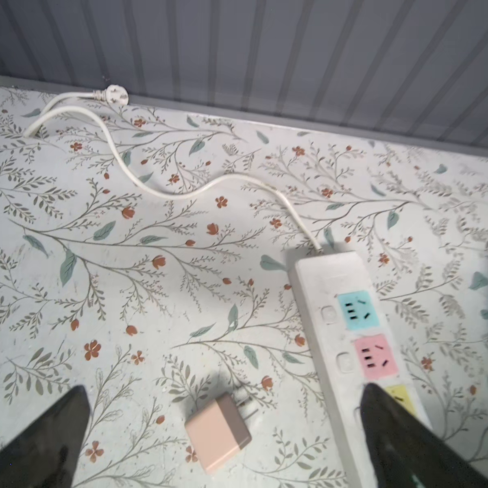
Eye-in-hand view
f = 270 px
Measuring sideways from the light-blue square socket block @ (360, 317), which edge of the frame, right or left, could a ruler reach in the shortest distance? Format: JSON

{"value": "right"}

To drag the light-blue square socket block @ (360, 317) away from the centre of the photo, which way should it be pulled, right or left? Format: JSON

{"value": "right"}

